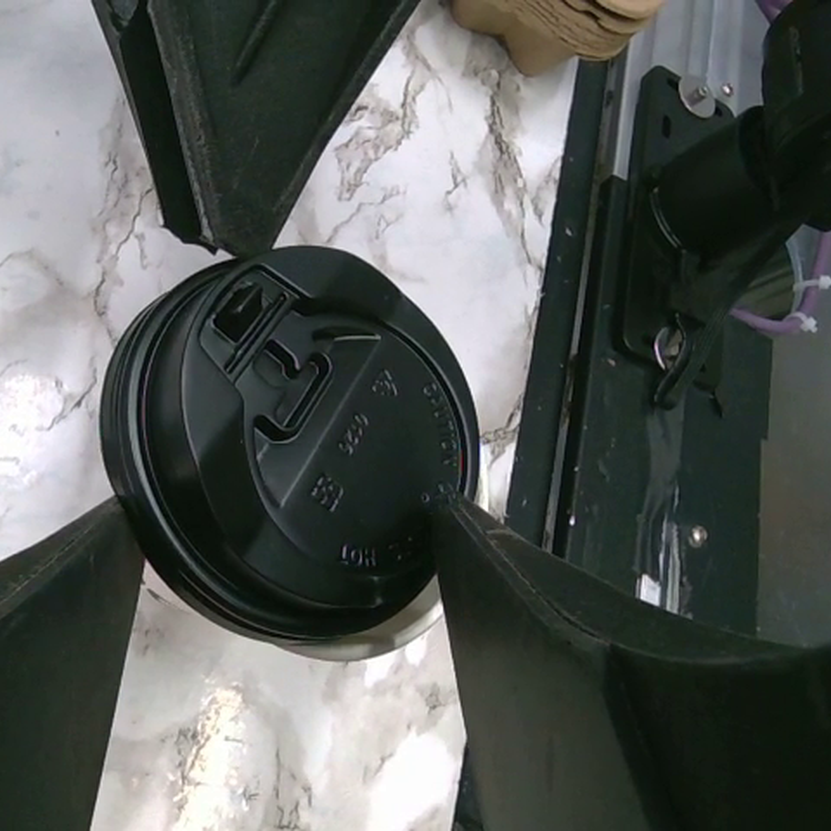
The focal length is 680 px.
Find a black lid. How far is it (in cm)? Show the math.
Pixel: (286, 411)
Endpoints: (207, 270), (382, 620)
Span in pixels = √((382 - 207)² + (620 - 270)²) = 391 px
Real span ≈ 8.3 cm
Depth = focal length · real span / span in pixels = 680 · 8.3 / 391 = 14.4 cm
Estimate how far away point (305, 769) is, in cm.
25.5
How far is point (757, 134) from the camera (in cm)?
32.8
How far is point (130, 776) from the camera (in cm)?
23.3
